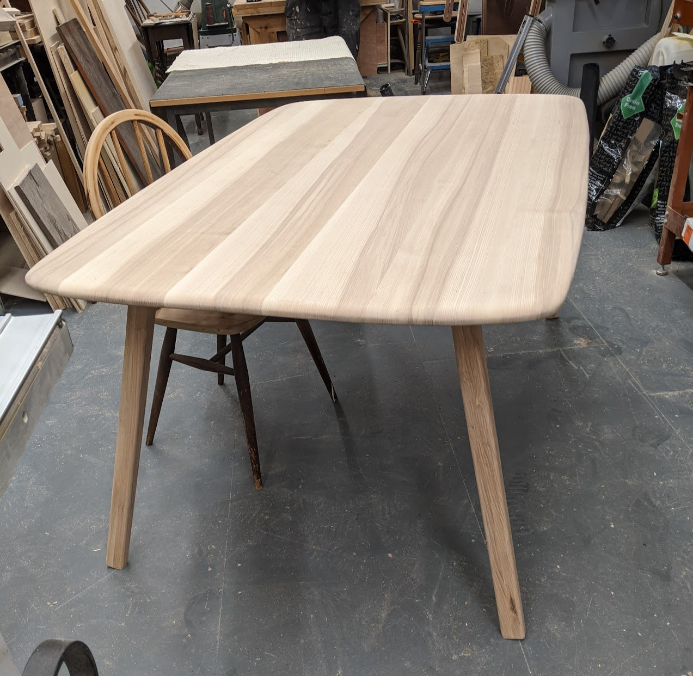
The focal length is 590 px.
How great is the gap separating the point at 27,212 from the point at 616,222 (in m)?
2.50

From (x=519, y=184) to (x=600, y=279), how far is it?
136 cm

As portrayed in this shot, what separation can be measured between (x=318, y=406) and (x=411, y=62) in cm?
527

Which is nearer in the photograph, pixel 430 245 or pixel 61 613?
pixel 430 245

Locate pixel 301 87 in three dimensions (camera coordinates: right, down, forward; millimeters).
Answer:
(-183, -1015, 2381)

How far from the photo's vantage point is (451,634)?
1178 mm

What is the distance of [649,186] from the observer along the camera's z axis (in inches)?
107

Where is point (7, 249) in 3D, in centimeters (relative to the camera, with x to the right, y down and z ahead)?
(-156, -41, 270)

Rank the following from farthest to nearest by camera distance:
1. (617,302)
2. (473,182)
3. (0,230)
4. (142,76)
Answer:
1. (142,76)
2. (0,230)
3. (617,302)
4. (473,182)

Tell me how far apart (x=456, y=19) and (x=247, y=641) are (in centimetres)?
539

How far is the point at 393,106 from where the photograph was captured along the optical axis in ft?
5.80

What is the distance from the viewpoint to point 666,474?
147 cm

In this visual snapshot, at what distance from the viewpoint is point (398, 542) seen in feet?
4.51

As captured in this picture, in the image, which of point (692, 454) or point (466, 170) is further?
point (692, 454)

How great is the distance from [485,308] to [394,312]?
0.12 meters

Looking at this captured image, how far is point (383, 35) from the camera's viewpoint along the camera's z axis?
600 cm

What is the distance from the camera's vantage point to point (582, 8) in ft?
10.2

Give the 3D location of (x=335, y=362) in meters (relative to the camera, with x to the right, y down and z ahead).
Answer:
(-0.04, 0.08, 2.01)

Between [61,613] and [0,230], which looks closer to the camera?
[61,613]

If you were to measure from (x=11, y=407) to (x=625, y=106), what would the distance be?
8.48 ft

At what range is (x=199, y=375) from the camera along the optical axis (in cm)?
200

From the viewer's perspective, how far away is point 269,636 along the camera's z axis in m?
1.21

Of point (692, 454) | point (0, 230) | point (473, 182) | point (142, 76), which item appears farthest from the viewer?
point (142, 76)
